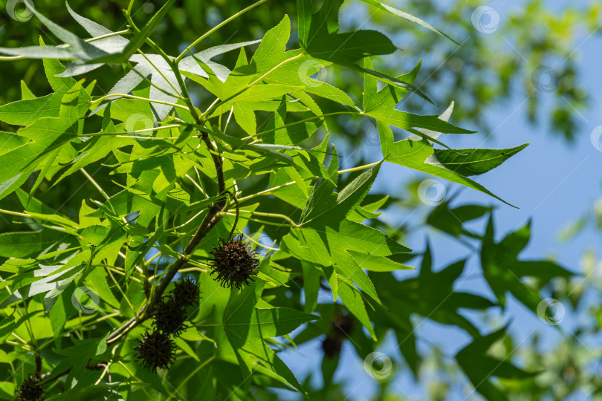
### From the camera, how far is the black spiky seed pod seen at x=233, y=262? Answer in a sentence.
From the lens, the black spiky seed pod seen at x=233, y=262 is about 48.6cm away.

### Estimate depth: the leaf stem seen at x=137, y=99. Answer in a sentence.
The distance from the camera to the leaf stem seen at x=137, y=99 is 45.1cm.

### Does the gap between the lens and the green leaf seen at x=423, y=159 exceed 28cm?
yes

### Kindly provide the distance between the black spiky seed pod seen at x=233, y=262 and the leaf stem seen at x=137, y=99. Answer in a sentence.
The actual distance between the black spiky seed pod seen at x=233, y=262 and the leaf stem seen at x=137, y=99 is close to 11.3cm.

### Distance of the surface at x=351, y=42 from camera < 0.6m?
yes

